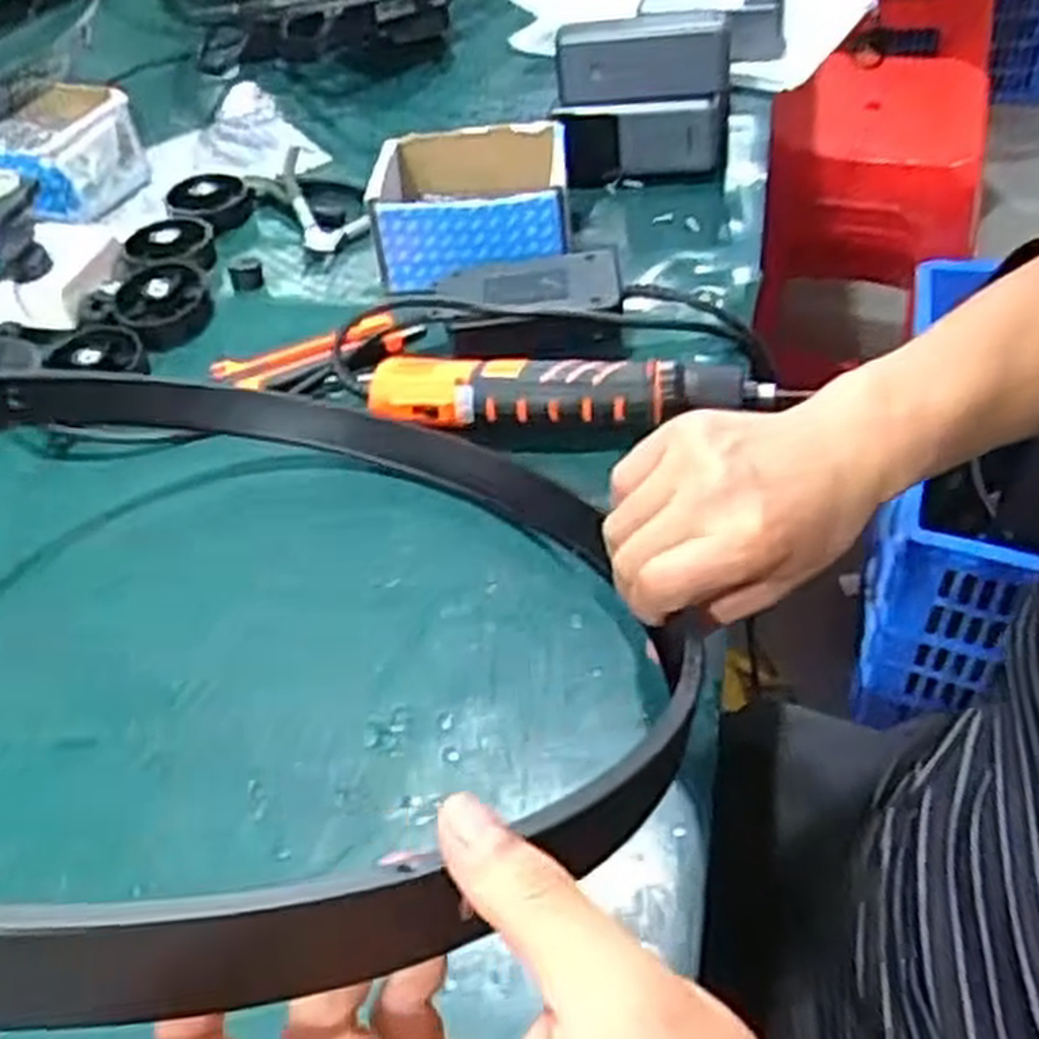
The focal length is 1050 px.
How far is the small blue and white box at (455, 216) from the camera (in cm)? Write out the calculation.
Edge pixels: (365, 203), (567, 203)
Real size parallel to the image plane ≈ 14.7 cm
Apparent size = 567 - 365 = 202 px
Depth = focal length * real size / apparent size = 1050 * 14.7 / 202 = 76.4 cm
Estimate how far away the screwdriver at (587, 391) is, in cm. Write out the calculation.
Edge pixels: (366, 391), (809, 396)
Real size parallel to the image plane ≈ 26.4 cm
Apparent size = sqrt((809 - 366)^2 + (396 - 391)^2) = 443 px
Depth = focal length * real size / apparent size = 1050 * 26.4 / 443 = 62.6 cm
